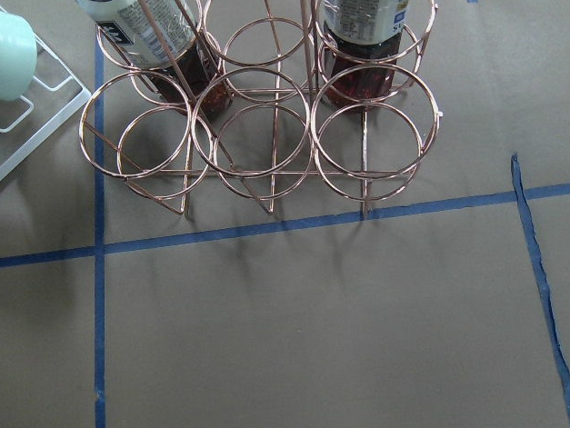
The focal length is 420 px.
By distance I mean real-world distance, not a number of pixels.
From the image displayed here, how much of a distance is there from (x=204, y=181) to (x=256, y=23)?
0.535 feet

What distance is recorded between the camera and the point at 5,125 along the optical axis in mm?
456

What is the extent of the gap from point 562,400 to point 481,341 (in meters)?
0.075

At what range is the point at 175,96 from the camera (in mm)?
378

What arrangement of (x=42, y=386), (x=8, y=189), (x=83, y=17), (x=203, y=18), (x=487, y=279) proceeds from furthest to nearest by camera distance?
(x=83, y=17) > (x=8, y=189) > (x=42, y=386) > (x=487, y=279) > (x=203, y=18)

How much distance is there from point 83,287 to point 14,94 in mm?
186

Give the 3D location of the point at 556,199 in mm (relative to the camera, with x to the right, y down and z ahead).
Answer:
(242, -13, 376)

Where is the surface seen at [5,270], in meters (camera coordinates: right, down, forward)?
(-0.282, 0.057, 0.426)

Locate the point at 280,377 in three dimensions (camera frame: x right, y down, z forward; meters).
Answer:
(-0.004, 0.144, 0.370)

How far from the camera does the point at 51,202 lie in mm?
438

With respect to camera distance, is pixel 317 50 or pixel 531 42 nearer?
pixel 317 50

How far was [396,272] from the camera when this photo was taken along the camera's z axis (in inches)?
14.90

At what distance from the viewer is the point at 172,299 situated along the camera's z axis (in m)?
0.398

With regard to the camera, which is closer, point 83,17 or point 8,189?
point 8,189

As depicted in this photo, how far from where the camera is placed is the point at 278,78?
43.6 centimetres

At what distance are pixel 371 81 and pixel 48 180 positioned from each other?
0.341m

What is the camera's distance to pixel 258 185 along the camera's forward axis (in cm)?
41.4

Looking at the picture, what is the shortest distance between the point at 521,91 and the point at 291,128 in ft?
0.729

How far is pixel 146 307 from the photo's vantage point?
15.72 inches

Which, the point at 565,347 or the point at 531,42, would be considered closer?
the point at 565,347

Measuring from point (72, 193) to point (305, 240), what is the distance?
24.7 cm

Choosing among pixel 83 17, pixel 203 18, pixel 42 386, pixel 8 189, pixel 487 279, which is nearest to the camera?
pixel 203 18

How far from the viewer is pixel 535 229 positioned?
37.2cm
